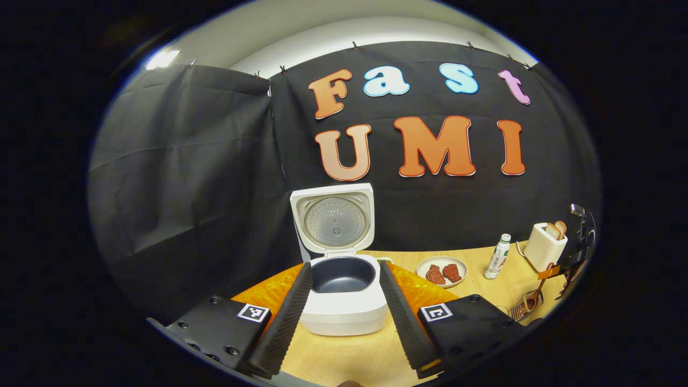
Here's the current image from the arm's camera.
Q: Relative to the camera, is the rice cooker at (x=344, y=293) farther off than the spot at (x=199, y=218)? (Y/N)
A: N
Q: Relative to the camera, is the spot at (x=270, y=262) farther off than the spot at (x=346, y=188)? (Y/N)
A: Y
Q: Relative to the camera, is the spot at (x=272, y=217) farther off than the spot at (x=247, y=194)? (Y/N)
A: Y
